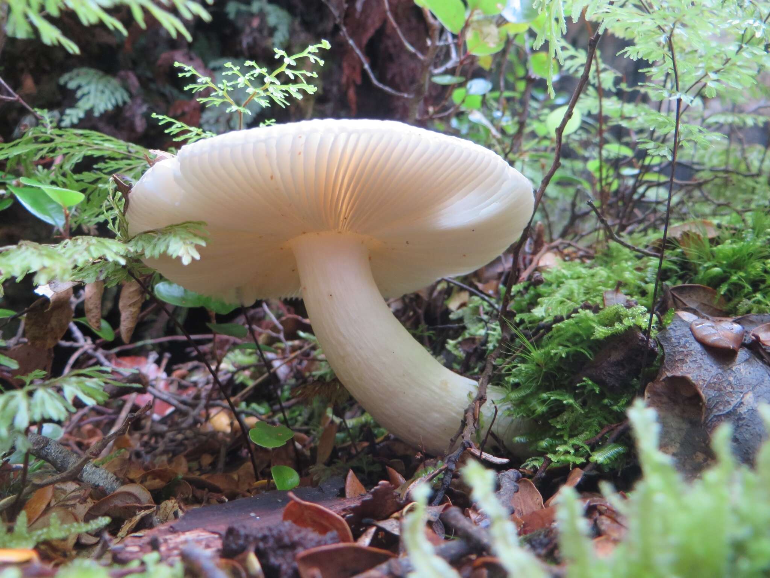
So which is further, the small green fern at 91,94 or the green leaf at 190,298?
The small green fern.
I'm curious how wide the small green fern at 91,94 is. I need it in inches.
I'd estimate 0.6 in.
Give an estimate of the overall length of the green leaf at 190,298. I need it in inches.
0.8 in end to end.
